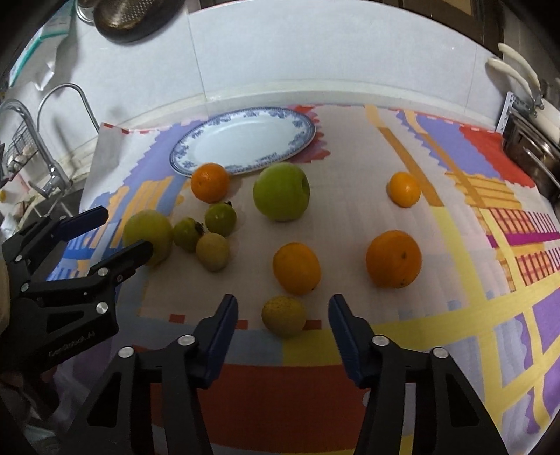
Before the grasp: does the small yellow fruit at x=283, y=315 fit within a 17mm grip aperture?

No.

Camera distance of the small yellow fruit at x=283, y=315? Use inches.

5in, roughly.

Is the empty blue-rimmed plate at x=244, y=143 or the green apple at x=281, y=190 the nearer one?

I'd say the green apple.

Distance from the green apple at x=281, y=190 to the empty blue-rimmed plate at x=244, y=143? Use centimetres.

Estimated: 17cm.

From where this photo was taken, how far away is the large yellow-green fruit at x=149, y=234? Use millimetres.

Depth: 149mm.

